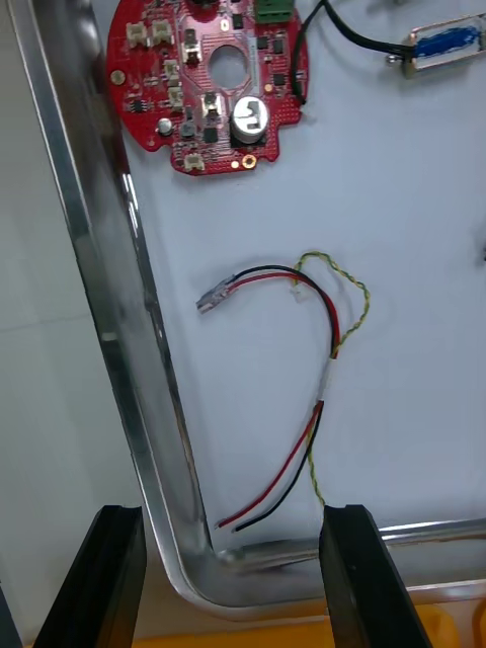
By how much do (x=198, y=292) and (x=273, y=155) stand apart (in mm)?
76

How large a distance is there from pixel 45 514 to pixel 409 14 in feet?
1.085

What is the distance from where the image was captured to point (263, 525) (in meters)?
0.234

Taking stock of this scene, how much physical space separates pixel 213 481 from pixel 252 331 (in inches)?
3.61

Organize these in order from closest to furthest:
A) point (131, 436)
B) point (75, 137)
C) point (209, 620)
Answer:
1. point (75, 137)
2. point (131, 436)
3. point (209, 620)

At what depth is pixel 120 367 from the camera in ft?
0.609

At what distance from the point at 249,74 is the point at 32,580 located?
0.325m

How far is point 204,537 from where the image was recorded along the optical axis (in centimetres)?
23.2

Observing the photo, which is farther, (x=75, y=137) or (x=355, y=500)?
(x=355, y=500)

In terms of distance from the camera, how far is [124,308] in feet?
0.617

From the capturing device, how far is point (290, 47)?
17.8cm

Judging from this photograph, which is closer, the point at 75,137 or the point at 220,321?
the point at 75,137

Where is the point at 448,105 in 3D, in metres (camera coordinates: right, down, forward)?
(0.098, -0.100, 0.181)

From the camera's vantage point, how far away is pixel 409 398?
0.211 meters

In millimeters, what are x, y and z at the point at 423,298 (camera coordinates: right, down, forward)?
(95, -13, 200)

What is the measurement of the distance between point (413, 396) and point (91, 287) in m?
0.171

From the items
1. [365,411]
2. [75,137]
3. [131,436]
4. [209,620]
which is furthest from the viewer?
[209,620]

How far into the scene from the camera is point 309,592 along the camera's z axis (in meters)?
0.212

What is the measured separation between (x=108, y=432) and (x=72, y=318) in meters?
0.070

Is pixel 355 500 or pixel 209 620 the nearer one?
pixel 355 500

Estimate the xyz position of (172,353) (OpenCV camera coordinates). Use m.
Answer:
(-0.033, 0.016, 0.216)

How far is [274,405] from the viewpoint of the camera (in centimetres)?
21.7

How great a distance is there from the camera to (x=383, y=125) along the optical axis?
18.5cm
